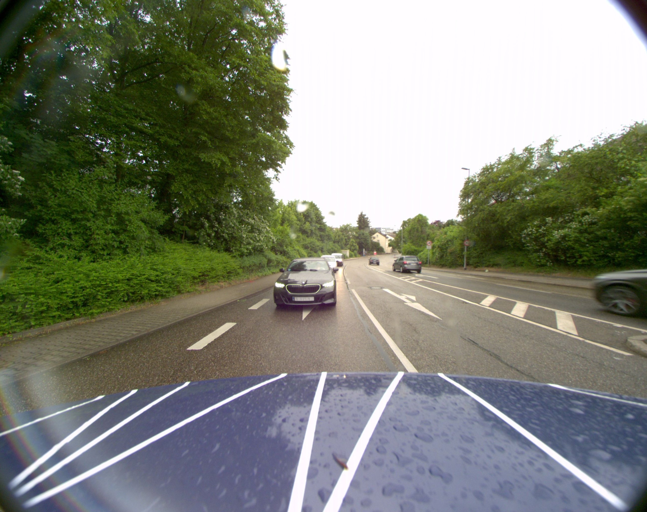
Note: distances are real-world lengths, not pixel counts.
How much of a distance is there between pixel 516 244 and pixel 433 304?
17.9 meters

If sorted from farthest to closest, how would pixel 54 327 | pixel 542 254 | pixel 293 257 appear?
pixel 293 257 > pixel 542 254 > pixel 54 327

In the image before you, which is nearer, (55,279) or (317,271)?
(55,279)

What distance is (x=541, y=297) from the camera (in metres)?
9.04

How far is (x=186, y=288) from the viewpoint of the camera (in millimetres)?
8109

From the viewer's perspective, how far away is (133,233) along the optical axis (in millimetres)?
6571

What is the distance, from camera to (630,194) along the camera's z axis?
9.99 meters

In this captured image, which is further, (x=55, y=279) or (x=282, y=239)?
(x=282, y=239)

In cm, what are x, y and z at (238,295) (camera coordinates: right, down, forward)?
(-346, 148, 915)

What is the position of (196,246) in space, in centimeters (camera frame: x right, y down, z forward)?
(-736, -67, 1302)

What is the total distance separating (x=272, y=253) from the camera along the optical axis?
813 inches

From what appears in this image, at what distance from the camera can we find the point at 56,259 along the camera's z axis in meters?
5.35

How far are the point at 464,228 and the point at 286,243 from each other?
1897cm

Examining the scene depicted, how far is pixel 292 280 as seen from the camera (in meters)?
6.68

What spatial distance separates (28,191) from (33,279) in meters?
3.30

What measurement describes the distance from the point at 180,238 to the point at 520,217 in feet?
75.2

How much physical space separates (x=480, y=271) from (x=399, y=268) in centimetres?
751

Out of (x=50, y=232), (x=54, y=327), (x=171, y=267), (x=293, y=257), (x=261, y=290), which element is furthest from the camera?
(x=293, y=257)

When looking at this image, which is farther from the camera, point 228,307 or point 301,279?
point 228,307

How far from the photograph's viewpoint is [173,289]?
7.43m

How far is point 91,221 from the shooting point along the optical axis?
244 inches

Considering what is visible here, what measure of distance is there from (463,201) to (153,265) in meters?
24.8

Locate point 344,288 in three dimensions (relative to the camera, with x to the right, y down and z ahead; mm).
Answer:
(1007, 1522, 11540)
